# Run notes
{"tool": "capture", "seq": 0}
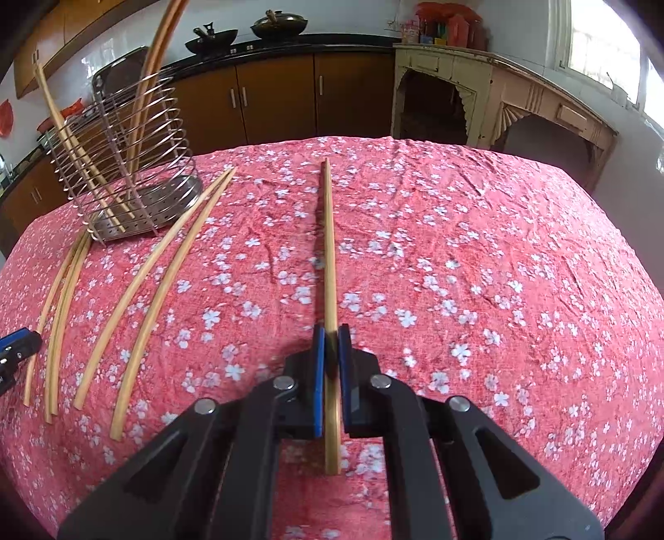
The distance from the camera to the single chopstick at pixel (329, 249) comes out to 0.17 metres.
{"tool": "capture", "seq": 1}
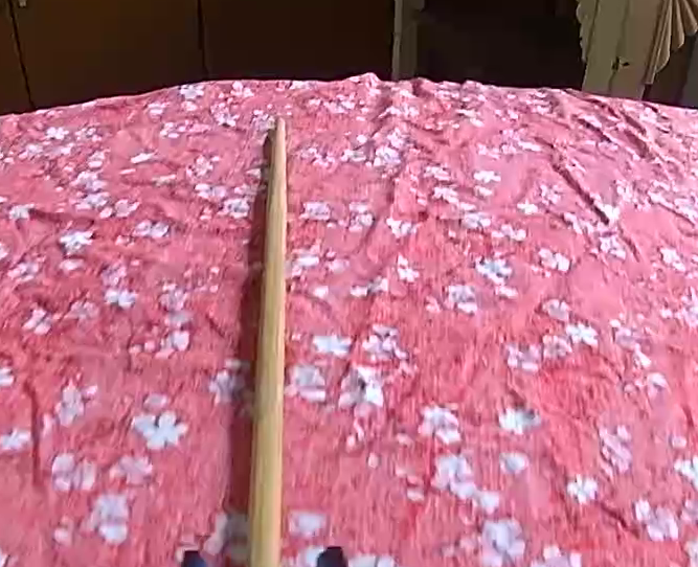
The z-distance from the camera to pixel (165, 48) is 1.25 metres.
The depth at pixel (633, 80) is 0.62 metres.
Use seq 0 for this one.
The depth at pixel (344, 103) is 1.10 metres.
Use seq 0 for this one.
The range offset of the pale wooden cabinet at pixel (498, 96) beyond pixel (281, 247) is 0.24 metres.
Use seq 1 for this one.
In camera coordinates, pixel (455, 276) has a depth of 0.21 metres.
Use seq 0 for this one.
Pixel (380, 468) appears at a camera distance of 0.09 metres.
